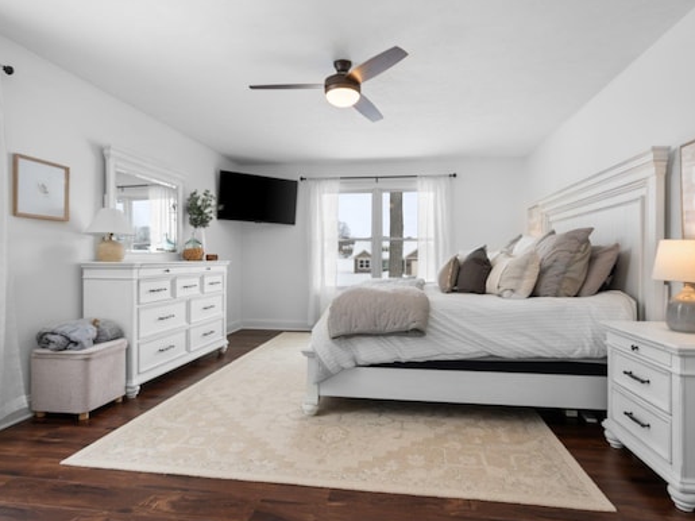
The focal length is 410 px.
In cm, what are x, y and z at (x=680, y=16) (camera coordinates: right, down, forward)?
(186, -136, 221)

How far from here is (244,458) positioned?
83.6 inches

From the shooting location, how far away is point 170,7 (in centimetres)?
225

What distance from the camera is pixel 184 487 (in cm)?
186

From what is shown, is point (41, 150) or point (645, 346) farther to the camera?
point (41, 150)

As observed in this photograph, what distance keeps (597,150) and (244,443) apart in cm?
343

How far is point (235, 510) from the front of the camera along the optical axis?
1.69m

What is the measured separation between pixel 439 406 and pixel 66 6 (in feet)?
10.7

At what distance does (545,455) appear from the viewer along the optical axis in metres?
2.10

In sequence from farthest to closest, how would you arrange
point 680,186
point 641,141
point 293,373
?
point 293,373, point 641,141, point 680,186

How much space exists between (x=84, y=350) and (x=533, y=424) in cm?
288

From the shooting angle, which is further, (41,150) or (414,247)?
(414,247)

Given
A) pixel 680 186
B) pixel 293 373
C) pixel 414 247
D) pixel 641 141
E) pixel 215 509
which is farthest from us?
pixel 414 247

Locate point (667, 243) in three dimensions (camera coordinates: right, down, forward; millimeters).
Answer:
(1574, -83, 1950)

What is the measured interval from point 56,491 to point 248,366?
81.8 inches

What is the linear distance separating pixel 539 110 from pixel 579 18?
153 centimetres

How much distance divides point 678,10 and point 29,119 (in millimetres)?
3978

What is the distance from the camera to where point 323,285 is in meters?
5.80

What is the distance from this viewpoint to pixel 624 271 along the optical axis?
2.78 meters

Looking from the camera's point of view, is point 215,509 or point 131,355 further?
point 131,355

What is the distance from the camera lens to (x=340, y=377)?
2682 millimetres

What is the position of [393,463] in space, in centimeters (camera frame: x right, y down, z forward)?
(23, 102, 204)

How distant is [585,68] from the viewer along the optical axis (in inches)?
113
